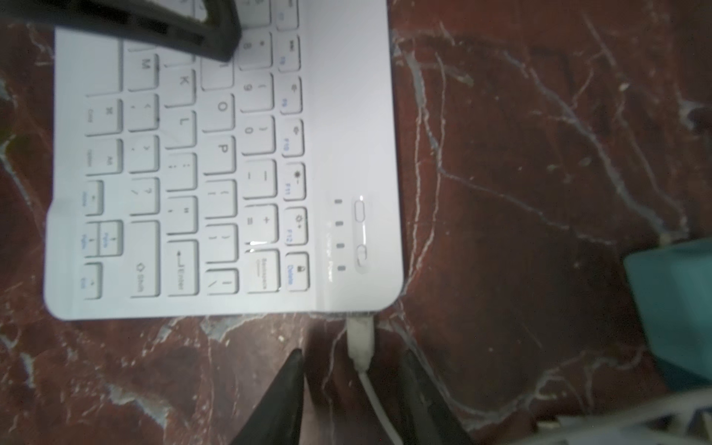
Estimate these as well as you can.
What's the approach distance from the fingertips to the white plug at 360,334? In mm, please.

Around 6 mm to go.

